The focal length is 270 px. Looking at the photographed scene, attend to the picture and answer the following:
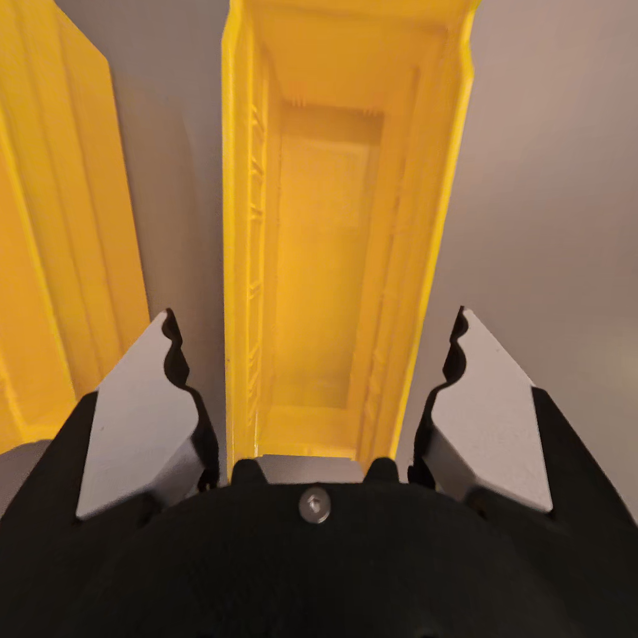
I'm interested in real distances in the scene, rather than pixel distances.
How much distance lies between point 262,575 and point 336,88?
23.4 cm

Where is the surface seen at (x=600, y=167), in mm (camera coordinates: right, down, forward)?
(231, -125, 220)

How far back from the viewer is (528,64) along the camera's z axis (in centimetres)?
19.9

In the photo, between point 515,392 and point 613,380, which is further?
point 613,380

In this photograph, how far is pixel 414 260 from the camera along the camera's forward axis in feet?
0.485

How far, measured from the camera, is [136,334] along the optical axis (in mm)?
220

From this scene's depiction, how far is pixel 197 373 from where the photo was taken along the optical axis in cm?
26.0

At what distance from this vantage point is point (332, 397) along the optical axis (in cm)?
26.9

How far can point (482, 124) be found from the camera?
209 mm

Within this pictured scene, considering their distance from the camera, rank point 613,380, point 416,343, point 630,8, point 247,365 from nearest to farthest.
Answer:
point 416,343 → point 247,365 → point 630,8 → point 613,380

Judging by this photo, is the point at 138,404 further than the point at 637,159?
No

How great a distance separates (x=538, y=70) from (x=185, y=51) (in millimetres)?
258

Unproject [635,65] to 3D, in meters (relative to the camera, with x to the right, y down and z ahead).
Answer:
(0.238, -0.190, 0.201)

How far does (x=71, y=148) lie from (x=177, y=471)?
0.191m

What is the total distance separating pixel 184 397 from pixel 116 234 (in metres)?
0.179

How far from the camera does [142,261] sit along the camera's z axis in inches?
8.99

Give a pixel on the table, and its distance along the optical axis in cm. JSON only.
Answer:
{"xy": [552, 172], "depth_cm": 22.0}

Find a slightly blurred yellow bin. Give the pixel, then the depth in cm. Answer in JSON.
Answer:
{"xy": [321, 241], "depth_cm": 22.9}

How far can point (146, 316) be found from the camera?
235 mm
